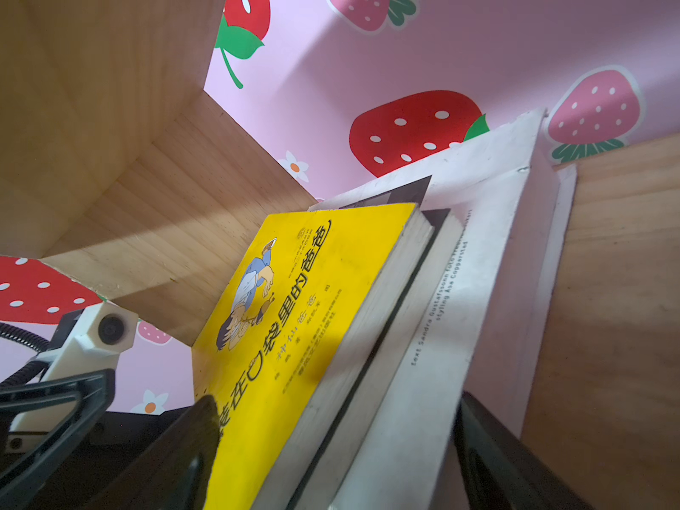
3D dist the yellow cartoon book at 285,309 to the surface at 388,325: 2.8 inches
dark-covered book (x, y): 438,218
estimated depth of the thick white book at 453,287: 4.2 inches
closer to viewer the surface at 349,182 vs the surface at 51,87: the surface at 51,87
